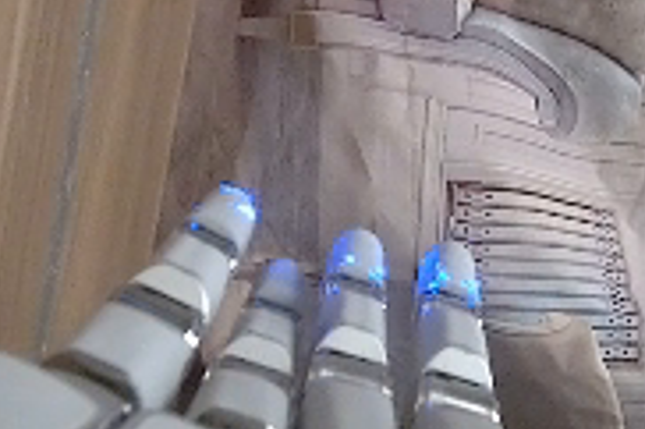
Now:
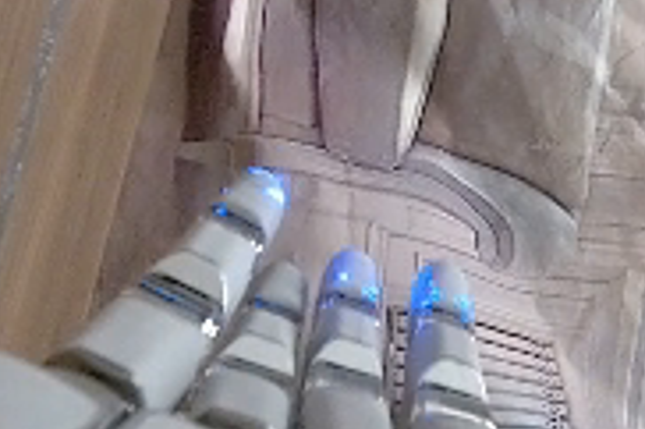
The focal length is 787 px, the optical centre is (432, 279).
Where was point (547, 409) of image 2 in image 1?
[605, 277]
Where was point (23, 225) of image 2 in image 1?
[94, 125]
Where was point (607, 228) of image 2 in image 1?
out of view
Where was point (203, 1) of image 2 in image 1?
out of view
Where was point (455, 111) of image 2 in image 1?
out of view
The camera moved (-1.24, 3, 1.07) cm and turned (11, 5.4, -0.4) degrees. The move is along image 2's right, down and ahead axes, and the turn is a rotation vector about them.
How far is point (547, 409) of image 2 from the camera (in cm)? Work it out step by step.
In image 1: (605, 277)
Lens distortion: small, but non-square pixels can throw off triangulation
Depth by eye ≈ 68.6 cm
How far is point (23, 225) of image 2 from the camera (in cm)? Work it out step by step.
In image 1: (94, 125)
Lens distortion: small, but non-square pixels can throw off triangulation
Depth by eye ≈ 42.0 cm
